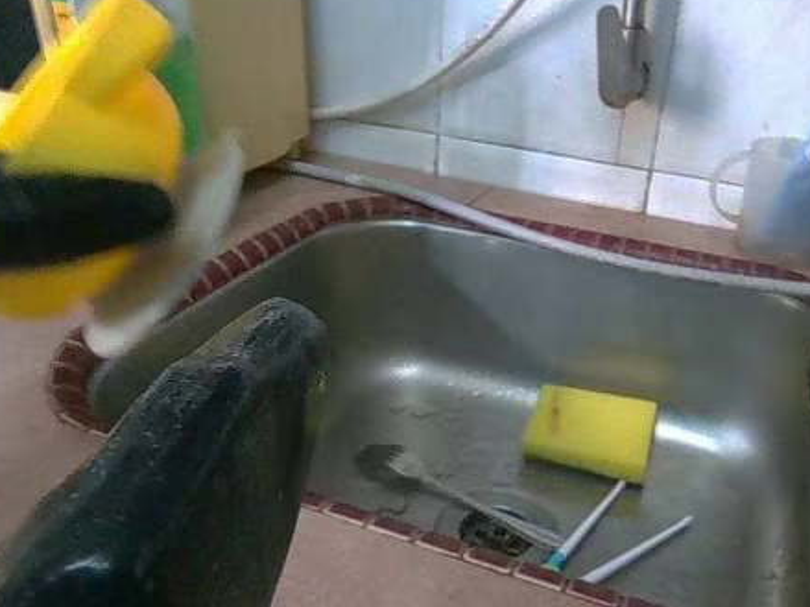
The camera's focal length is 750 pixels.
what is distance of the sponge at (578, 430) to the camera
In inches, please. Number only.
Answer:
22.4
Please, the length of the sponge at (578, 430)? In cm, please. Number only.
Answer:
9.3
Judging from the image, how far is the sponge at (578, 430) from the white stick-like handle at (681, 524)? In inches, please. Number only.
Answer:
4.0
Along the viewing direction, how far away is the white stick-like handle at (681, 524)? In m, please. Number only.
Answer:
0.521
